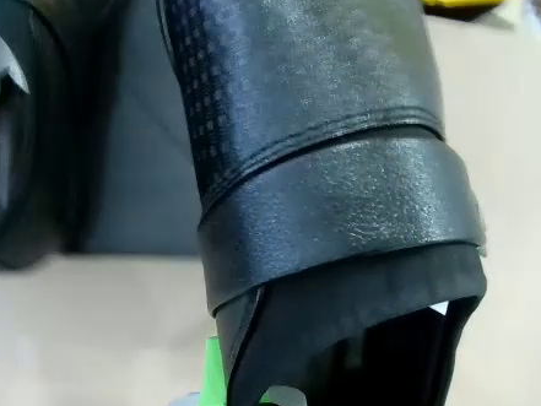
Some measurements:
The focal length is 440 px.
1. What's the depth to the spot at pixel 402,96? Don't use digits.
nine centimetres
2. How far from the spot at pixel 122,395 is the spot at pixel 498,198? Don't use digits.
thirty-three centimetres
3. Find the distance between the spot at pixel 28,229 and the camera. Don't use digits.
eighteen centimetres
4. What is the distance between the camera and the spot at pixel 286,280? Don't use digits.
nine centimetres
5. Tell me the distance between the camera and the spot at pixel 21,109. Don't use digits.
twenty centimetres
